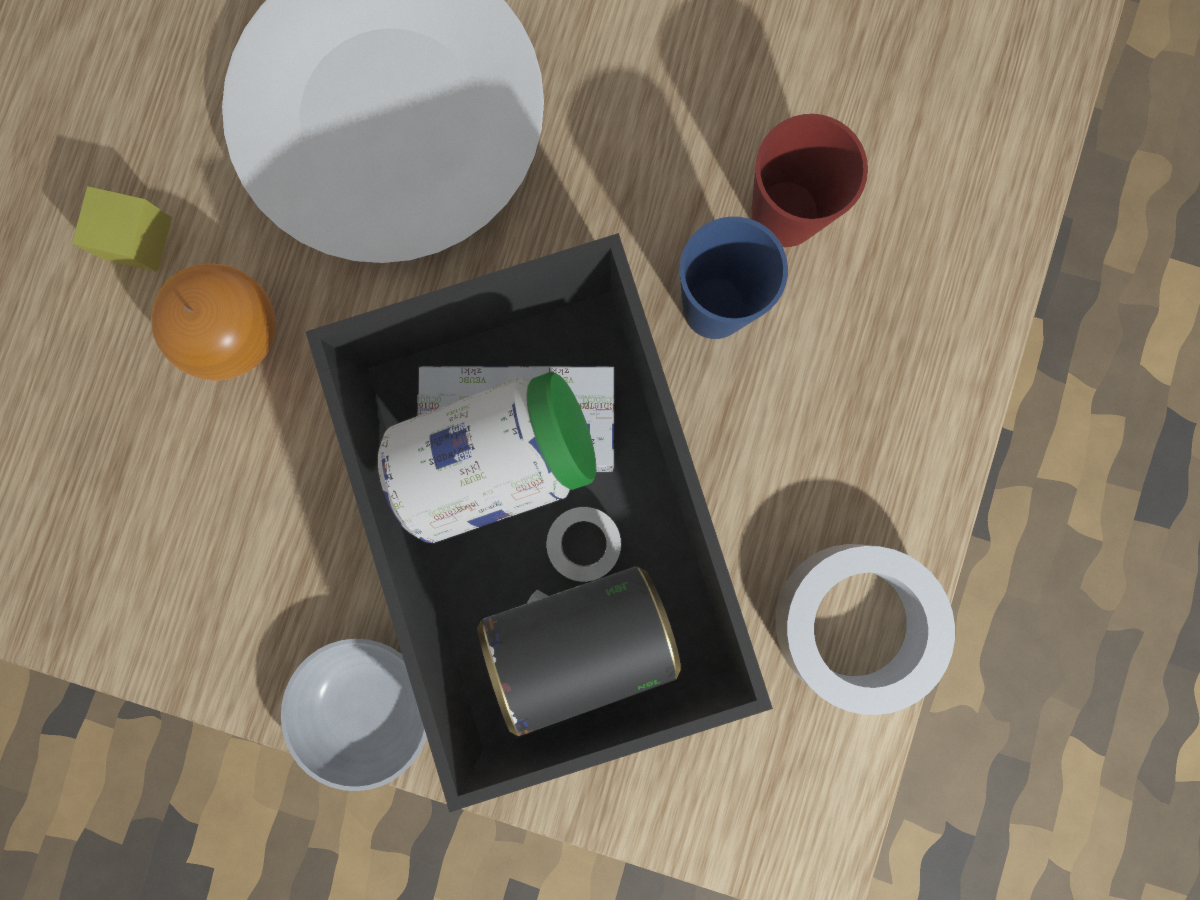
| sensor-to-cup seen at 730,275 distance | 70.3 cm |
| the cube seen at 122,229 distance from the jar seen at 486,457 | 34.0 cm |
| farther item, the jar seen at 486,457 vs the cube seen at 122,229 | the cube |
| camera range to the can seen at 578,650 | 57.6 cm |
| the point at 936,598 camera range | 65.6 cm |
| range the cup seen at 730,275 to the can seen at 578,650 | 29.3 cm |
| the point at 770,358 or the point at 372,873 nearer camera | the point at 770,358 |
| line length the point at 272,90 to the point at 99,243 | 16.6 cm |
